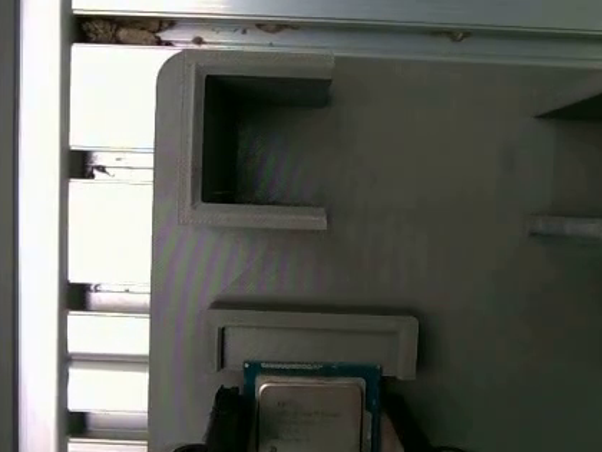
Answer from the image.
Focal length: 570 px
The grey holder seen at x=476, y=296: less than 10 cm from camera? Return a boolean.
False

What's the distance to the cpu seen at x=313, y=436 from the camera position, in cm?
~15.2 cm.

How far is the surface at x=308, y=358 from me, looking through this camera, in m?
~0.157 m.

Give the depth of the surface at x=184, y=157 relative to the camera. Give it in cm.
~12.5 cm.

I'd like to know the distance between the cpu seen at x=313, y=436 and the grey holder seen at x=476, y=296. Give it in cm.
~6.2 cm.

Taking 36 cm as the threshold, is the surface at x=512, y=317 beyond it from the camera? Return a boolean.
False

